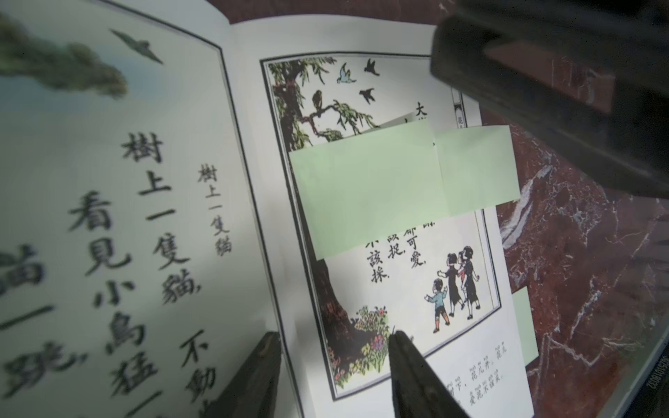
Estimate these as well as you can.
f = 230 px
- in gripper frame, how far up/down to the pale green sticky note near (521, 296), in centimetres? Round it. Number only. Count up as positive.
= -5
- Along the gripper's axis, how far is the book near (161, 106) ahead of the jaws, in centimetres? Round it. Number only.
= 3
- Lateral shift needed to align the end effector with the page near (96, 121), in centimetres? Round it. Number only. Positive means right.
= -8
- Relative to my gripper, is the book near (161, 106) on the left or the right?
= left
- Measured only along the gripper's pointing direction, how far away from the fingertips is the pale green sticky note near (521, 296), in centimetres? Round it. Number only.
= 7
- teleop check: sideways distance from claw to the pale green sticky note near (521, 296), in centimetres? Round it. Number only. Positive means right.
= 14
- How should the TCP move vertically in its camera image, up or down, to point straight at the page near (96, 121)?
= up
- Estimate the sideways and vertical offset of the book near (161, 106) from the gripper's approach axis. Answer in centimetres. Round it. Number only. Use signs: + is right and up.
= -6, 8
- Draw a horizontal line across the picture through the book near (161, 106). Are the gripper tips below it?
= yes
